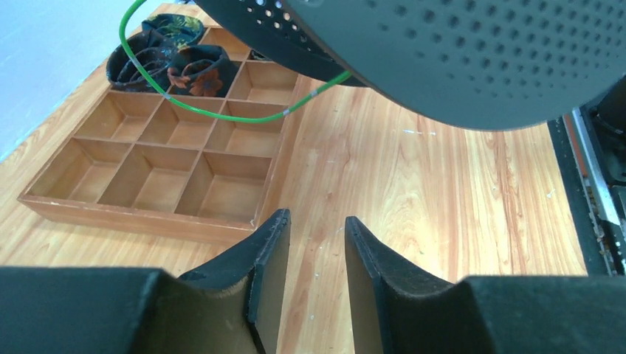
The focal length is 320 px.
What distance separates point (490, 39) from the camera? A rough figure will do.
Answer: The depth is 7 centimeters.
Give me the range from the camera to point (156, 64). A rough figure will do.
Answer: The depth is 46 centimeters.
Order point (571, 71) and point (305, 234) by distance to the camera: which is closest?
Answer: It looks like point (571, 71) is nearer.
